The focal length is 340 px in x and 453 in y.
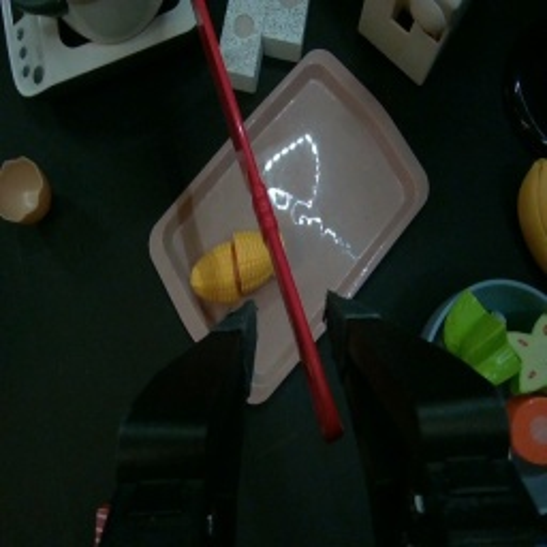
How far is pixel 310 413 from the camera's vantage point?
0.29 metres

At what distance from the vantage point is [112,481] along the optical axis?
288 millimetres

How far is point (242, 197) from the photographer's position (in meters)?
0.32

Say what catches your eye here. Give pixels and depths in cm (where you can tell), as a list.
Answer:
- pink tray [353, 182]
- lemon [231, 268]: 27.8 cm
- knife [261, 195]
